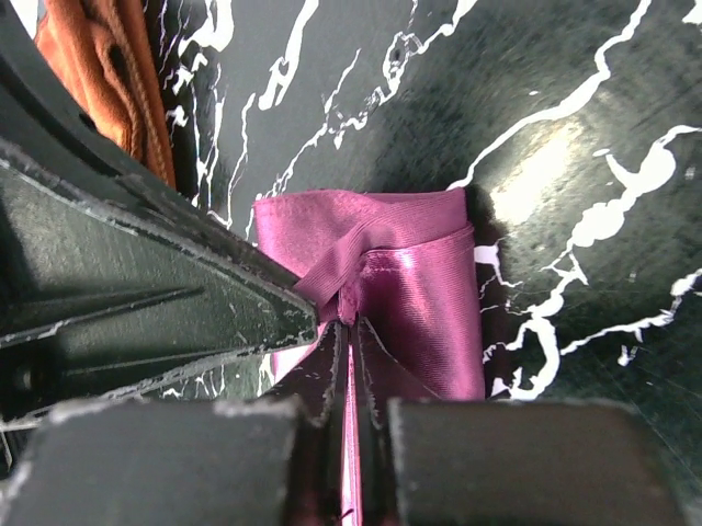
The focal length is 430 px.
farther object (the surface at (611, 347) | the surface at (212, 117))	surface at (212, 117)
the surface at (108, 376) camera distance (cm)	11.2
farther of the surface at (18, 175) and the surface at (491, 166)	surface at (491, 166)
